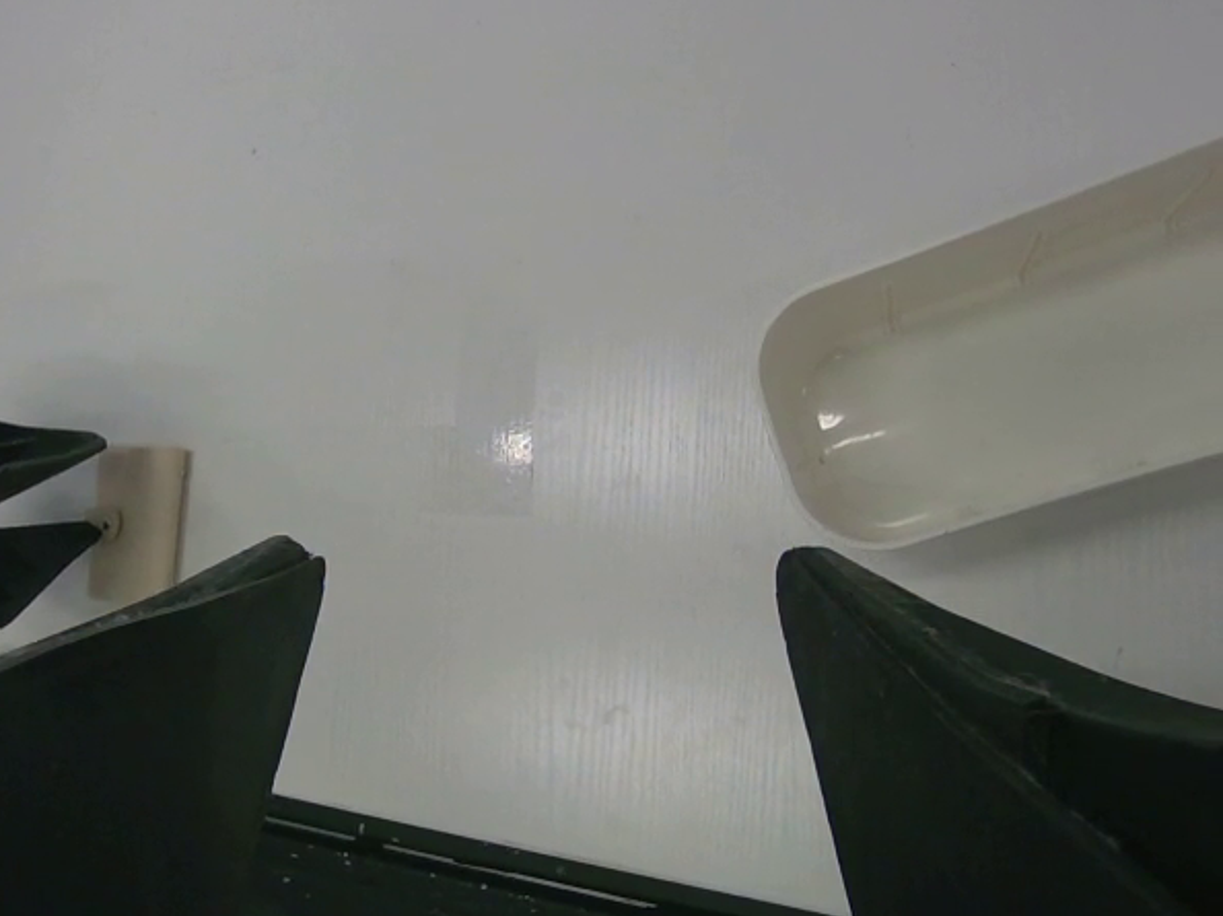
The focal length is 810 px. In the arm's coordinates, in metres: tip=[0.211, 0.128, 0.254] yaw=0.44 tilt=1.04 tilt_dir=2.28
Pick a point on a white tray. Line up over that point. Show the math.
White tray: pixel (1028, 363)
Going straight down, the gripper lands at: (768, 556)
Offset right in the image ≈ 0.113 m
Offset up in the image ≈ 0.084 m
Image right, in the arm's axes = (cos(yaw), sin(yaw)) = (cos(0.44), sin(0.44)) = (0.905, 0.426)
Image up, in the arm's axes = (-sin(yaw), cos(yaw)) = (-0.426, 0.905)
Move = offset right × image right + offset up × image up = 0.113 × (0.905, 0.426) + 0.084 × (-0.426, 0.905) = (0.066, 0.124) m
Goal = tip + move = (0.211, 0.128) + (0.066, 0.124) = (0.277, 0.252) m
Distance to move = √(0.066² + 0.124²) = 0.140 m
Lined up already (within 0.02 m)? 0.140 ≥ 0.02, so no
